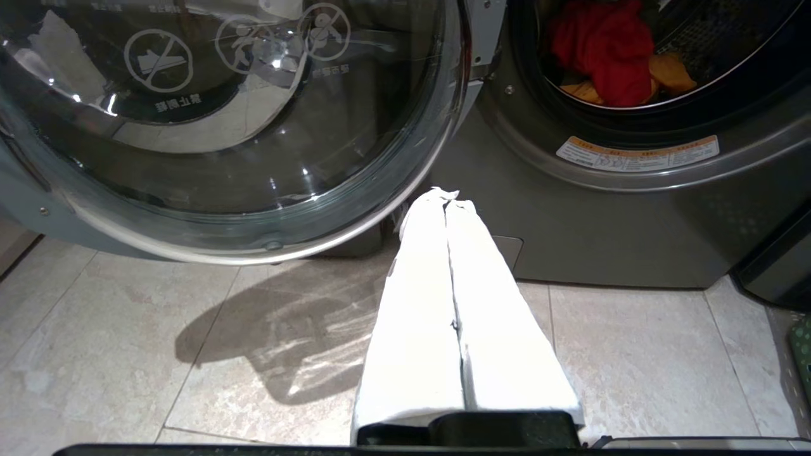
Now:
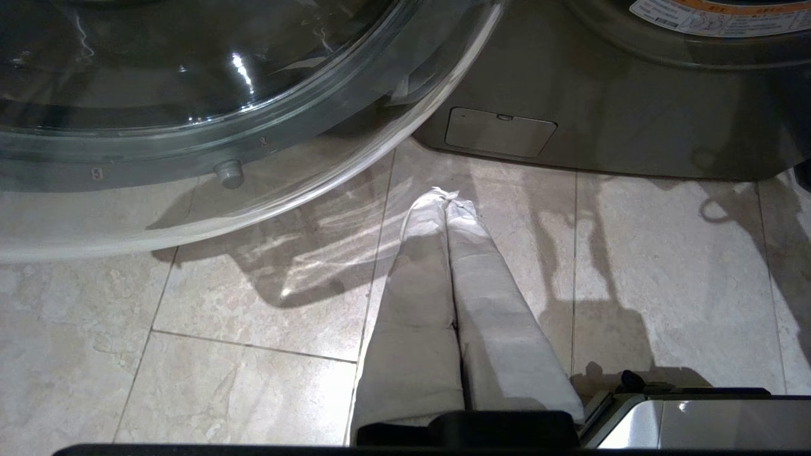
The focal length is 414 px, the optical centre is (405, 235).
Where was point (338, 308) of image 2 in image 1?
[341, 405]
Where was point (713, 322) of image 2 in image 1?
[693, 415]
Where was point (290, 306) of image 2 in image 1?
[296, 403]
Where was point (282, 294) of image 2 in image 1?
[290, 391]
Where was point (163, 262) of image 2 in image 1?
[185, 363]
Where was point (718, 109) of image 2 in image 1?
[641, 223]
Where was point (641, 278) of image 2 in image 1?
[618, 374]
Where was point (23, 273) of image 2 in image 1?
[56, 373]
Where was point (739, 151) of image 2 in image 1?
[674, 260]
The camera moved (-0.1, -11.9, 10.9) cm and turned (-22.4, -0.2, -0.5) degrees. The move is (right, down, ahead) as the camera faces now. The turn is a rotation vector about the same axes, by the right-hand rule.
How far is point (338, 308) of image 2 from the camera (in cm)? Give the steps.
In image 1: (341, 405)
Lens distortion: small
Without the rotation = (341, 405) rotated by (22.4, 0.2, 0.5) degrees = (347, 234)
Disparity in y = 234 - 308 = -74 px
Pixels from centre = 234 - 235 = -1 px
Depth = (focal length * move down - pixels from centre * move ahead) / disparity = (414 * (-11.9) - (-1) * 10.9) / (-74) = (-4926.6 - (-10.9)) / (-74) = -4915.7 / (-74) = 66.4 cm
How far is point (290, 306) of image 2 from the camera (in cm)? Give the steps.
In image 1: (296, 403)
Lens distortion: small
Without the rotation = (296, 403) rotated by (22.4, 0.2, 0.5) degrees = (305, 232)
Disparity in y = 232 - 306 = -74 px
Pixels from centre = 232 - 235 = -3 px
Depth = (focal length * move down - pixels from centre * move ahead) / disparity = (414 * (-11.9) - (-3) * 10.9) / (-74) = (-4926.6 - (-32.7)) / (-74) = -4893.9 / (-74) = 66.1 cm
